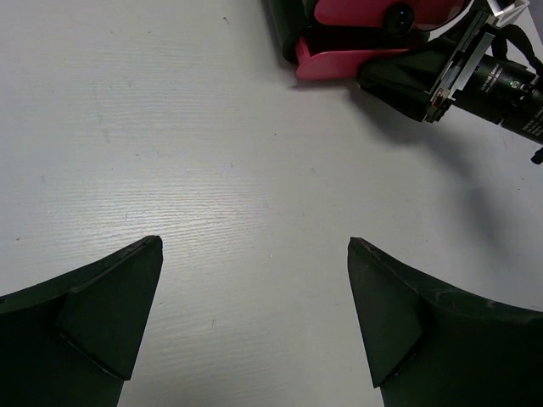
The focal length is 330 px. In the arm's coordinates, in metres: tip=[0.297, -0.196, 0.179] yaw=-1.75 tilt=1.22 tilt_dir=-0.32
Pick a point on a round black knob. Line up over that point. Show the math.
Round black knob: at (399, 21)
Spot straight below the gripper: (193, 278)
Offset right in the image: about 0.169 m
Offset up in the image: about 0.248 m
Image right, in the arm's axes = (cos(yaw), sin(yaw)) = (cos(-1.75), sin(-1.75)) = (-0.178, -0.984)
Image up, in the arm's axes = (-sin(yaw), cos(yaw)) = (0.984, -0.178)
Move = offset right * image right + offset up * image up = 0.169 * (-0.178, -0.984) + 0.248 * (0.984, -0.178) = (0.214, -0.210) m
Goal = tip + move = (0.297, -0.196) + (0.214, -0.210) = (0.511, -0.406) m
Distance to move = sqrt(0.214^2 + (-0.210)^2) = 0.300 m
Lined up already (within 0.02 m)? 0.300 >= 0.02, so no
